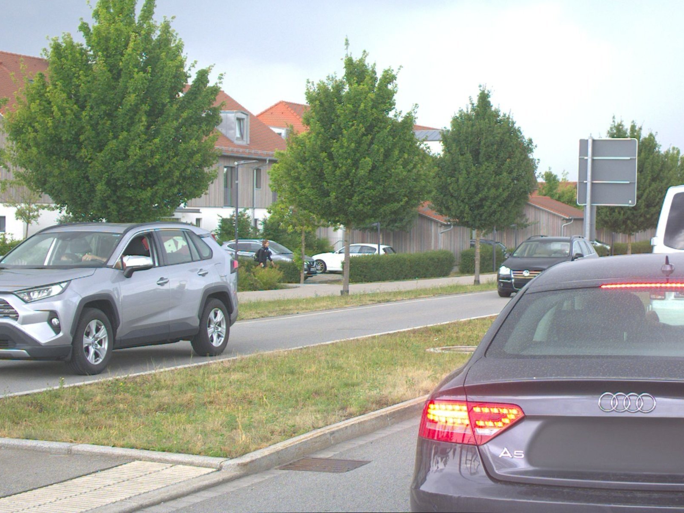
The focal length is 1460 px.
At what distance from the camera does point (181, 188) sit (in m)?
30.0

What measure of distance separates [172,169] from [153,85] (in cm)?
169

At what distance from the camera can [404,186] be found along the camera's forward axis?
133 feet

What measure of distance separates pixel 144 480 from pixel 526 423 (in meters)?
4.48

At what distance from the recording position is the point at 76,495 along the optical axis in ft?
27.8

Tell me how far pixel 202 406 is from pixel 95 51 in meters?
19.3

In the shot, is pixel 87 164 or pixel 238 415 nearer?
pixel 238 415

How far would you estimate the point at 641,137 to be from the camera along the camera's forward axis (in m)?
61.6

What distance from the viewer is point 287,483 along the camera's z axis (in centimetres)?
907

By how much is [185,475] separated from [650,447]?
15.8 feet

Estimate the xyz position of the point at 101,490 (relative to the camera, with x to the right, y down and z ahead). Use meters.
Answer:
(-1.41, 1.36, 8.58)

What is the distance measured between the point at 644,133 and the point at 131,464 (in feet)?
219

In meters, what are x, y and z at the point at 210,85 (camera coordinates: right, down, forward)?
(-2.68, -3.46, 29.93)

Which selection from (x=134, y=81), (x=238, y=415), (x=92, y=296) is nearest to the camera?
(x=238, y=415)

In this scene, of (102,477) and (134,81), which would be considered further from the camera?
(134,81)

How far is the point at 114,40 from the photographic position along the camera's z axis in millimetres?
29654

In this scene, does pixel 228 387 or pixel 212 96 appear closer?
pixel 228 387

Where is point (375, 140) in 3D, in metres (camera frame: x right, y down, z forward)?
(0.94, -3.22, 40.83)

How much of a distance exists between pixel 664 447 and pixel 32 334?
1111 centimetres

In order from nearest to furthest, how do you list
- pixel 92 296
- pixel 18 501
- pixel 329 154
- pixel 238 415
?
pixel 18 501 → pixel 238 415 → pixel 92 296 → pixel 329 154

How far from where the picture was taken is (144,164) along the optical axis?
29.1 meters

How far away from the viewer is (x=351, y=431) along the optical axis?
10.6m

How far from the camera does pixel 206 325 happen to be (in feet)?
57.5
